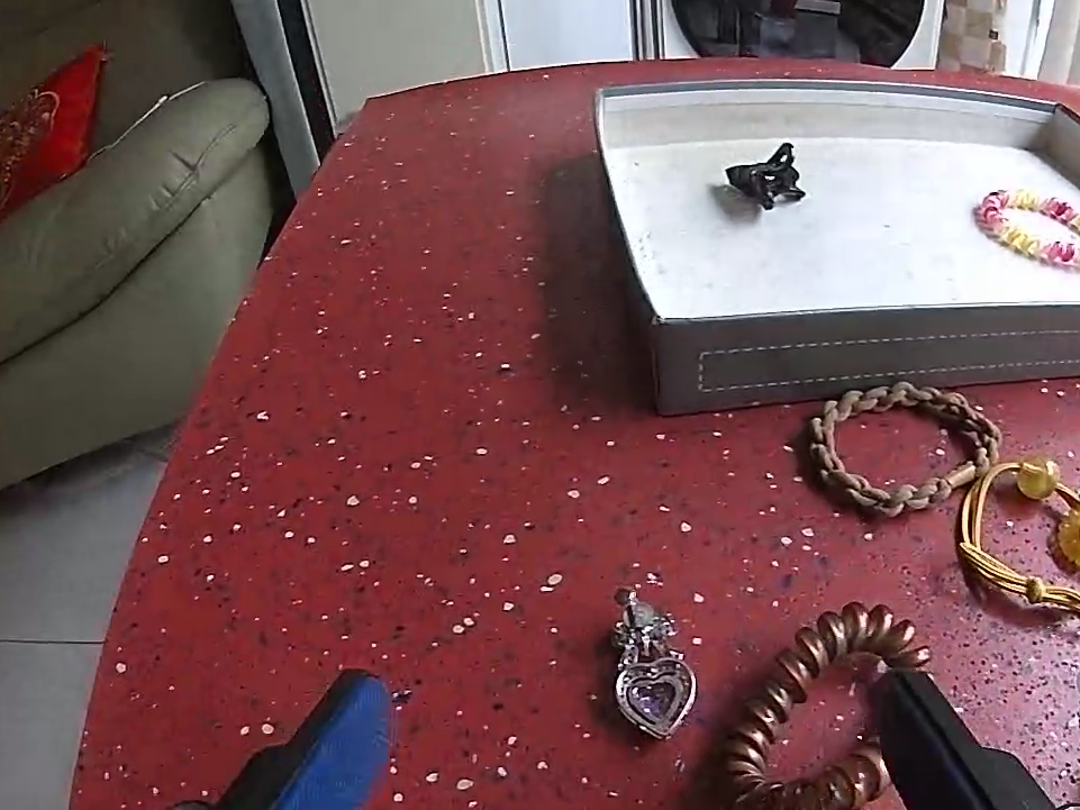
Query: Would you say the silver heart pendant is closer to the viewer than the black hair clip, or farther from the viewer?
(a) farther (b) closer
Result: (b) closer
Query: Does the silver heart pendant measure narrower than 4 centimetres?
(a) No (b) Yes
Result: (b) Yes
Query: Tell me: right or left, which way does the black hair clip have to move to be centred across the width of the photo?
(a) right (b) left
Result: (b) left
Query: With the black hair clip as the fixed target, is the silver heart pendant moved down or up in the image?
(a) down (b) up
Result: (b) up
